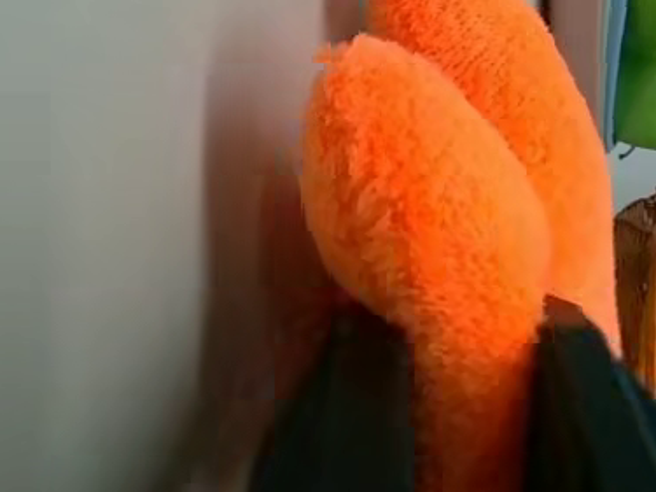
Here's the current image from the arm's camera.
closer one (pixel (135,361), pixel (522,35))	pixel (135,361)
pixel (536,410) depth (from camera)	7.5cm
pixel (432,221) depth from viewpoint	7.1cm
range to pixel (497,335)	7.2cm
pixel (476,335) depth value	7.1cm
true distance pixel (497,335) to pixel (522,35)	5.5cm
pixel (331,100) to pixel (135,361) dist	3.5cm
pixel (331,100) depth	7.5cm
